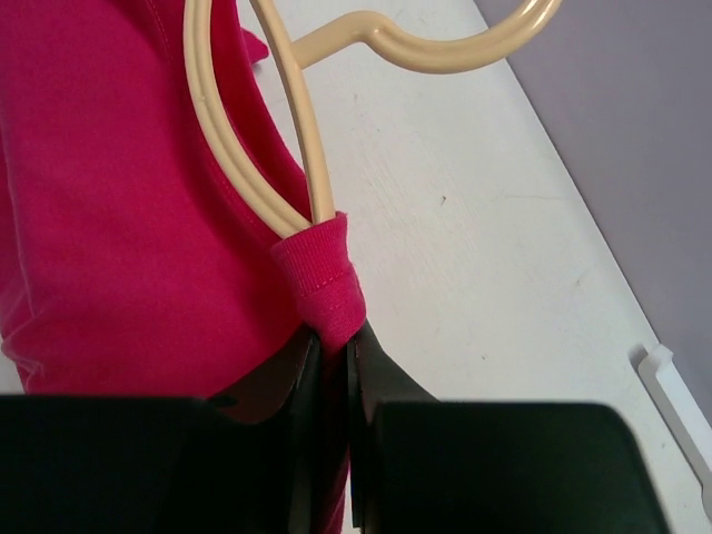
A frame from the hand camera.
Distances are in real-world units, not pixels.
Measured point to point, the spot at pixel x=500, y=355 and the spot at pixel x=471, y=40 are 32.6cm apart.
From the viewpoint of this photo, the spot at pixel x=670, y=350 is 45.1cm away.
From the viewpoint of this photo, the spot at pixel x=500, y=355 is 40.1cm away.
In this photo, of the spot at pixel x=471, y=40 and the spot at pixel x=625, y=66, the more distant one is the spot at pixel x=625, y=66.
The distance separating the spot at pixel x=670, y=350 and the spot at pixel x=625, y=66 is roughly 28.8cm.
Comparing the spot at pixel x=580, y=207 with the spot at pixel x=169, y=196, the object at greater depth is the spot at pixel x=580, y=207.
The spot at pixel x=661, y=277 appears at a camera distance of 44.7cm.
